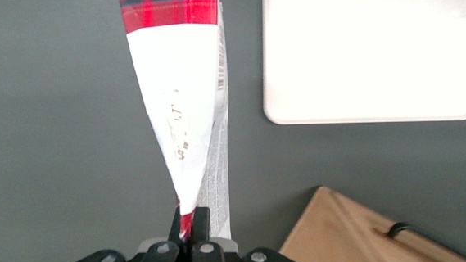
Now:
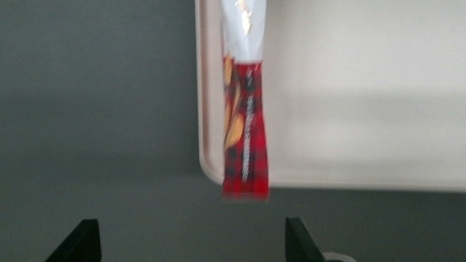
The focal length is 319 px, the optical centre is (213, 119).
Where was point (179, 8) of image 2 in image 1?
[251, 11]
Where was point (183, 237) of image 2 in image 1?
[250, 167]
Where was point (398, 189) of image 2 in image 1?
[392, 124]
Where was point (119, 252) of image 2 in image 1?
hidden
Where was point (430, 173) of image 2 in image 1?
[412, 112]
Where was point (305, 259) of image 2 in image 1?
on the gripper
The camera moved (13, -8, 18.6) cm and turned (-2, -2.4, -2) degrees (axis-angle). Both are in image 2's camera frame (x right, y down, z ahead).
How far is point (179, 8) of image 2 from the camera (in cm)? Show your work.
Same point in image 1: (251, 11)
Lens distortion: small
Without the rotation = (251, 11) rotated by (2, 2.4, 2) degrees = (269, -1)
Shift in x = 269 − 179 = 90 px
Pixels from centre = 269 − 213 = 56 px
Depth = (focal length × move right − pixels from centre × move ahead) / shift = (319 × 13 − 56 × 18.6) / 90 = (4147 − 1041.6) / 90 = 3105.4 / 90 = 34.5 cm
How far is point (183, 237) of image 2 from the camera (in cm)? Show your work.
Same point in image 1: (250, 167)
Lens distortion: small
Without the rotation = (250, 167) rotated by (2, 2.4, 2) degrees = (262, 157)
Shift in y = 157 − 237 = -80 px
Pixels from centre = 157 − 119 = 38 px
Depth = (focal length × move down − pixels from centre × move ahead) / shift = (319 × (-8) − 38 × 18.6) / (-80) = (-2552 − 706.8) / (-80) = -3258.8 / (-80) = 40.7 cm
